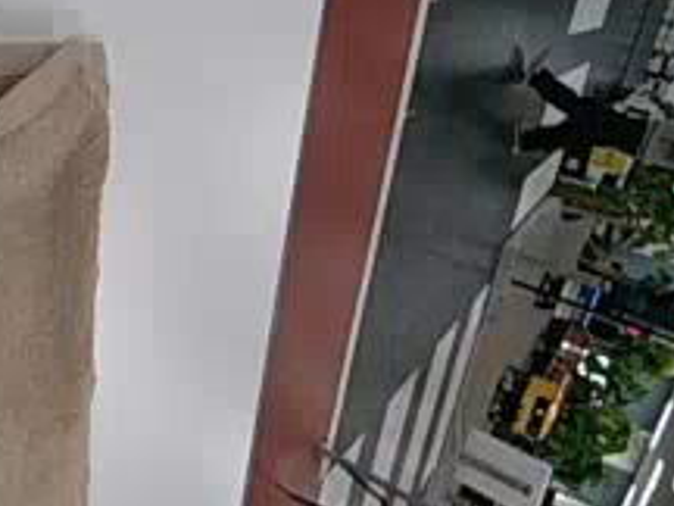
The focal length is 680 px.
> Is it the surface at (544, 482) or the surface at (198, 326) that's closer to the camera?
The surface at (198, 326)
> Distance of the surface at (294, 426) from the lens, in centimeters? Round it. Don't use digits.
Three hundred twenty-nine centimetres
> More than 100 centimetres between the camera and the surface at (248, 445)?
No
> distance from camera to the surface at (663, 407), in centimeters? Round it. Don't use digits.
One thousand one hundred twenty-seven centimetres
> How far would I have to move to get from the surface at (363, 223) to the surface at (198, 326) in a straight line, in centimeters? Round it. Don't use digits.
Two hundred seventy-two centimetres
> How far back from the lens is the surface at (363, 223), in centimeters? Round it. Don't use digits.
Three hundred nineteen centimetres
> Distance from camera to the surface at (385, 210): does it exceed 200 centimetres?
Yes
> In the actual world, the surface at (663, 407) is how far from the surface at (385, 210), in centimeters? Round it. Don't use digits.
Nine hundred forty-two centimetres
